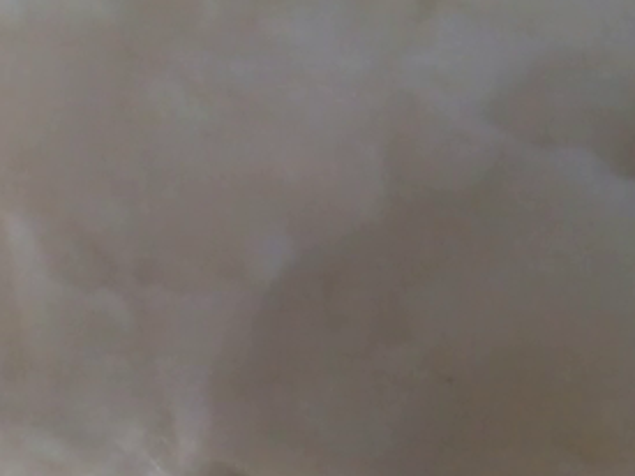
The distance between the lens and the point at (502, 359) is 102 mm.
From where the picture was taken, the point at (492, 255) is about 102 mm away.
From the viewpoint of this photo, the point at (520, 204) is 101 mm away.
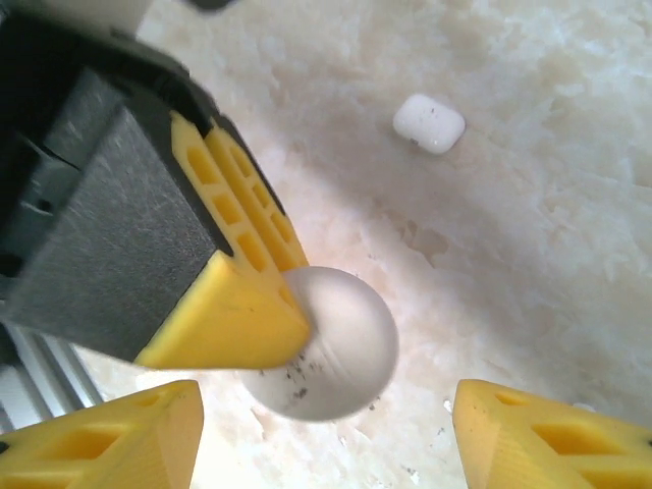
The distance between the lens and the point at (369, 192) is 356 mm.
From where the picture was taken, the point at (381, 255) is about 335 mm away.
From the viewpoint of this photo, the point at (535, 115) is 364 mm away.
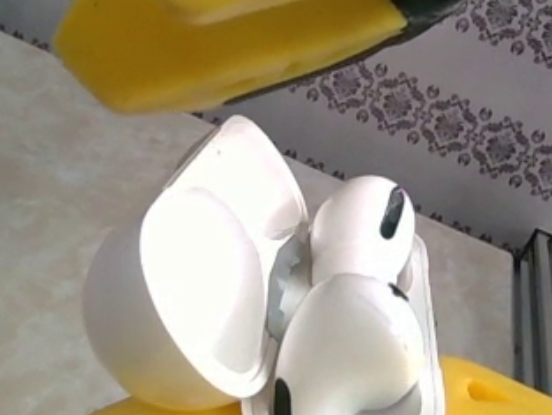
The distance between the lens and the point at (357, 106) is 746 mm.
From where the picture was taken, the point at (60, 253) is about 491 mm away.
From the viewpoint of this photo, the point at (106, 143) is 628 mm away.
